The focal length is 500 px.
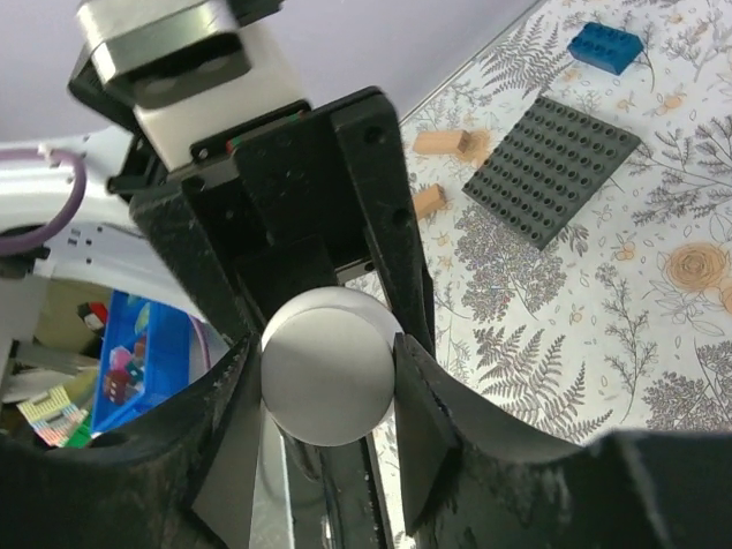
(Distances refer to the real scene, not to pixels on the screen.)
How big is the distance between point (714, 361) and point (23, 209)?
1.658 feet

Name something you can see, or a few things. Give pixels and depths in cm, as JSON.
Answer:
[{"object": "dark grey studded plate", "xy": [553, 168], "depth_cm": 49.9}]

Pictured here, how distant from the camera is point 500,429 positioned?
0.077 meters

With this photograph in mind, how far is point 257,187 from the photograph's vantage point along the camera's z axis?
189 mm

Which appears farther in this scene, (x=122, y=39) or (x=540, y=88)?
(x=540, y=88)

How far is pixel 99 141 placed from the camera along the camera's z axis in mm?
325

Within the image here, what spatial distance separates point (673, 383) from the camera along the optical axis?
0.374 m

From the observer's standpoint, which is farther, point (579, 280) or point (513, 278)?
point (513, 278)

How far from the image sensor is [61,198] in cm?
33.0

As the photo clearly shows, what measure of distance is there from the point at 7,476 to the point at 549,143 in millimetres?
544

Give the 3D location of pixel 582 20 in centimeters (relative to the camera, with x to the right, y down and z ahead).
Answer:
(23.3, -27.5, 55.3)

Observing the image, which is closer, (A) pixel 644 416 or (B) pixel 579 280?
(A) pixel 644 416

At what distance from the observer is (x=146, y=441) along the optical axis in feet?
0.220

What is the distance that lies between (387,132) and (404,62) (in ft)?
1.976

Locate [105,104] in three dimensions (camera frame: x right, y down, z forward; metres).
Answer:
(-0.126, -0.082, 0.231)

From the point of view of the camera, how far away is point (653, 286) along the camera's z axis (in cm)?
40.8

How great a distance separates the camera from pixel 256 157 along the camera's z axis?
0.593ft

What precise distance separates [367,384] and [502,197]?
42.8 centimetres
